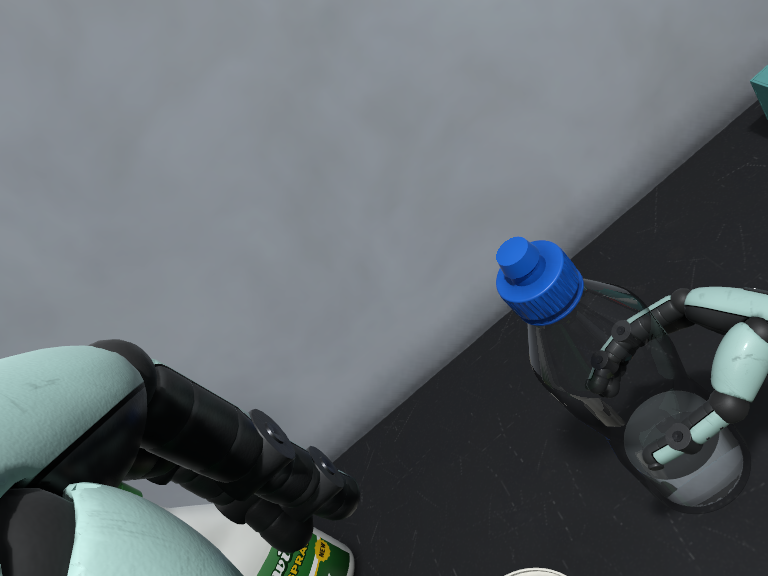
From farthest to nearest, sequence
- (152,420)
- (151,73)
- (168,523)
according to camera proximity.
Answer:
(151,73), (152,420), (168,523)

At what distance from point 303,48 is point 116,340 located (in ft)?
1.475

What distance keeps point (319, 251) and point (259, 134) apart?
11.6 centimetres

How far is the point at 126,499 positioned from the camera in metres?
0.077

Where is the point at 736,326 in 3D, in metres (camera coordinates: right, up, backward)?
(0.178, -0.019, -0.368)

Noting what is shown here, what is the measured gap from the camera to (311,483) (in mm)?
156

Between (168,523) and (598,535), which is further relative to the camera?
(598,535)

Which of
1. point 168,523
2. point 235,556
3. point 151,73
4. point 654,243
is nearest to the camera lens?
point 168,523

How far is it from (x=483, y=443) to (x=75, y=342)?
35.1 centimetres

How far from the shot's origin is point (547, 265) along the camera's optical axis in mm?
328

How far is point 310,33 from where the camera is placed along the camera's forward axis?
0.526m

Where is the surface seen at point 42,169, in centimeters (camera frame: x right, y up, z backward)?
(-24.4, 8.5, -52.0)

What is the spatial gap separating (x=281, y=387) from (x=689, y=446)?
40.0cm

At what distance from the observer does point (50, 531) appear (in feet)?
0.231

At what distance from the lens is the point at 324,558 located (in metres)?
0.603

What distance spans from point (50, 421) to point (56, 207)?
0.503 metres

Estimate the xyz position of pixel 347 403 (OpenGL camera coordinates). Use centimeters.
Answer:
(-3.6, -11.4, -71.7)

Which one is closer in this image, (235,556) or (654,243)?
(235,556)

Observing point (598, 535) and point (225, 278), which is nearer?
point (598, 535)

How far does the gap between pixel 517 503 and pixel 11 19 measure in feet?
1.620

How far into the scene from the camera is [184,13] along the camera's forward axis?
49.5cm

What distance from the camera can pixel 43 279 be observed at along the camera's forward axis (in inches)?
22.14

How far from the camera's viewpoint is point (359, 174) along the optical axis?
0.594 meters
